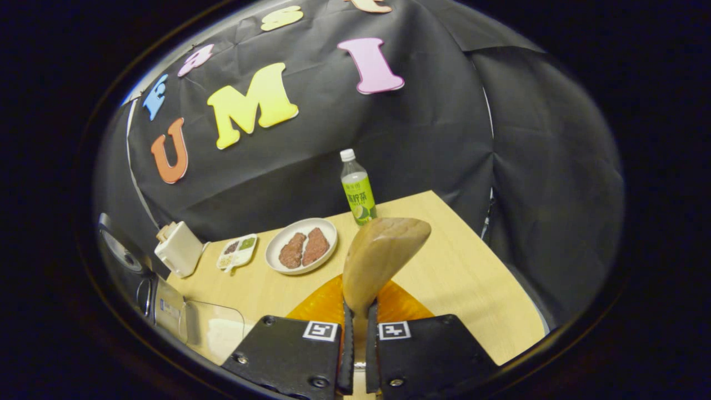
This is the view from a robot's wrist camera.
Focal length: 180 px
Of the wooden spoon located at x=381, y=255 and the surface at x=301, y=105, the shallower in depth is the wooden spoon located at x=381, y=255.
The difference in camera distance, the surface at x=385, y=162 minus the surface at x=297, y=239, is 14.7cm.
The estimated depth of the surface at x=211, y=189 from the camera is 55.6cm.
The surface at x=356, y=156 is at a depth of 58.7cm.
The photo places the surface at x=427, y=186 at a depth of 65.7cm.
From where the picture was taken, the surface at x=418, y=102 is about 50.5cm away.
